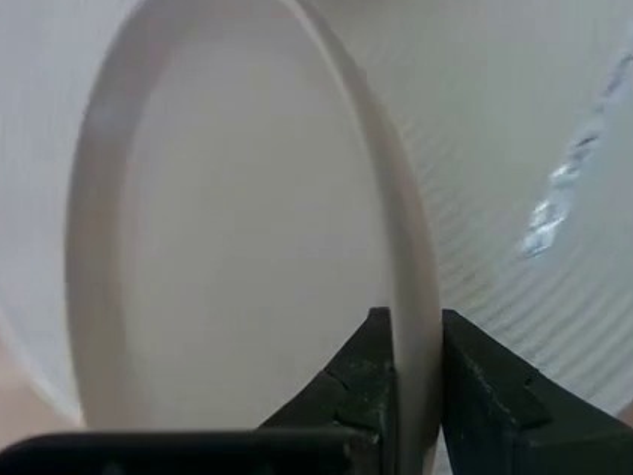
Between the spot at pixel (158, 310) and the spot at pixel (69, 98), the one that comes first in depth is the spot at pixel (158, 310).
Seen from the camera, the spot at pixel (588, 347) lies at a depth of 15.4 centimeters.
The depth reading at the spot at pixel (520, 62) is 17.7 centimeters.
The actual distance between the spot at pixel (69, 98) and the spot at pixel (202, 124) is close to 10.8 centimeters.
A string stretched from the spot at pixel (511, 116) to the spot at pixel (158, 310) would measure 14.8 centimeters.
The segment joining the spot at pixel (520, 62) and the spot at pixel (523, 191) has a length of 5.0 centimeters.
